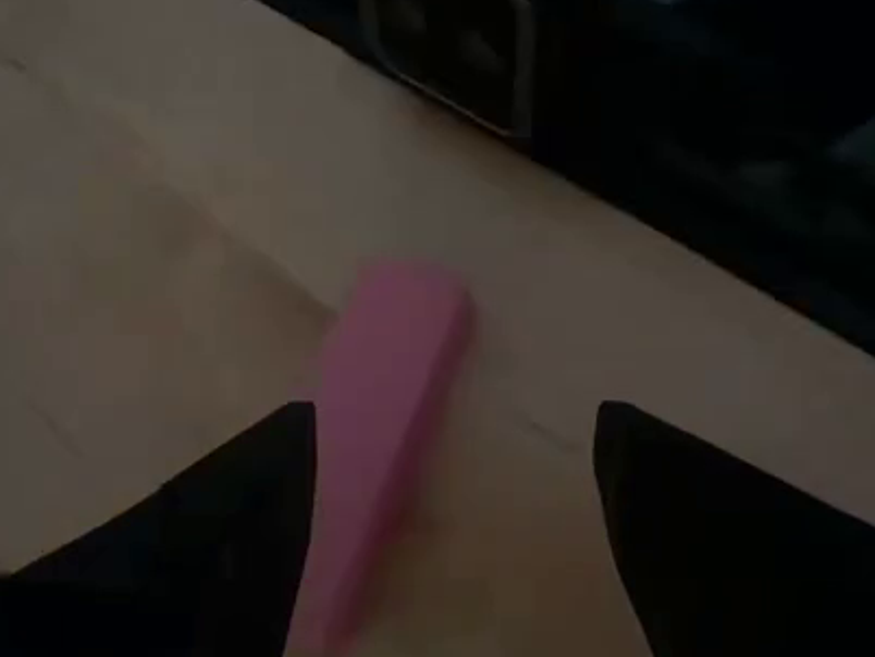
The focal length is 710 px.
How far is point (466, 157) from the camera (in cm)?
17.2
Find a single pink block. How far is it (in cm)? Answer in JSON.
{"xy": [388, 407], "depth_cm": 14.6}
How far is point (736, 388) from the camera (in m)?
0.142
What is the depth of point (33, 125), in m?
0.206
